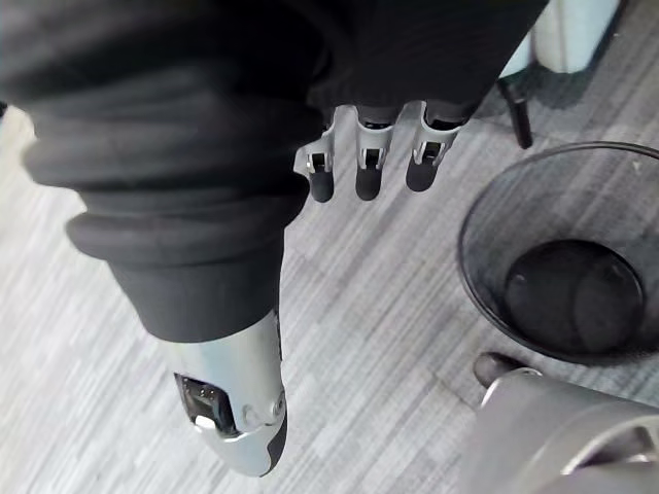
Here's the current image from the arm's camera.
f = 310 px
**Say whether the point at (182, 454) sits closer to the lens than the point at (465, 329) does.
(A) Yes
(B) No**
(B) No

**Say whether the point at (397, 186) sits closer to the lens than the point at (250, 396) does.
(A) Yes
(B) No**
(B) No

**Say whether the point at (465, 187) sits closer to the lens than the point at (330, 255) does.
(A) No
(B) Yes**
(B) Yes

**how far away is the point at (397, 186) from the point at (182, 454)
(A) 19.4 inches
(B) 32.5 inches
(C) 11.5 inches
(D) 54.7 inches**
(B) 32.5 inches

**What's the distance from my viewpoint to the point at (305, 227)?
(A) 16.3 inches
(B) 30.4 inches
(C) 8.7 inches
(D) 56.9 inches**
(B) 30.4 inches

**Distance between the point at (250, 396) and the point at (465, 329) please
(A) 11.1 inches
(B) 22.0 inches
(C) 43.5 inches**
(B) 22.0 inches

